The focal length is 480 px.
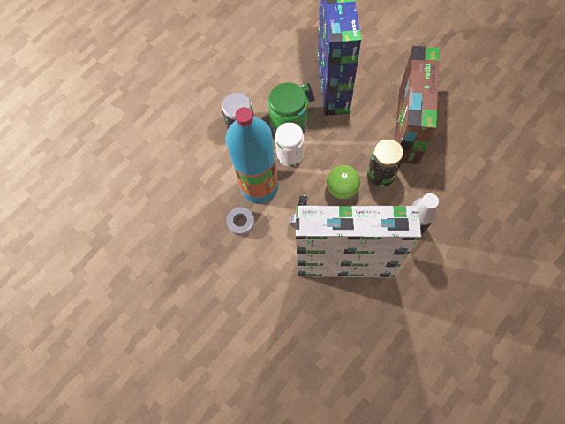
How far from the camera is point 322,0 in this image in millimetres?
1010

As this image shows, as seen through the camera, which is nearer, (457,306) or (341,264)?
(341,264)

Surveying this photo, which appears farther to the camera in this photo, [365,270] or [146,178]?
[146,178]

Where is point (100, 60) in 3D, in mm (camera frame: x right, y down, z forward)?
(-486, -404, 1281)

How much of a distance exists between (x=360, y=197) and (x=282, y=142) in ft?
0.73

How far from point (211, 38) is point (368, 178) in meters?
0.57

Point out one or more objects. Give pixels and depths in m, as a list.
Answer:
- jar [290,144]: 1.049 m
- box [338,54]: 0.976 m

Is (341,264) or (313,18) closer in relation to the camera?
(341,264)

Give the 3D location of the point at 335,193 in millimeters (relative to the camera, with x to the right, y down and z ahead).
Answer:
(116, -40, 1070)

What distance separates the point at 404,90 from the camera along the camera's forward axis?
1092 millimetres

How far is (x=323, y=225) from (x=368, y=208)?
8.0cm

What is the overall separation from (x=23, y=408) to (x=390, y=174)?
0.91 metres

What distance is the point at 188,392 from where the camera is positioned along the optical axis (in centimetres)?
97.6

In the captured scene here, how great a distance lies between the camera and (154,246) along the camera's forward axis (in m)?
1.09

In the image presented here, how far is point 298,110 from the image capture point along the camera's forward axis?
1068 mm

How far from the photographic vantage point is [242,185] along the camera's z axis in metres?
1.05

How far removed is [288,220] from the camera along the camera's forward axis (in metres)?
1.10

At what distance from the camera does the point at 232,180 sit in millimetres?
1138
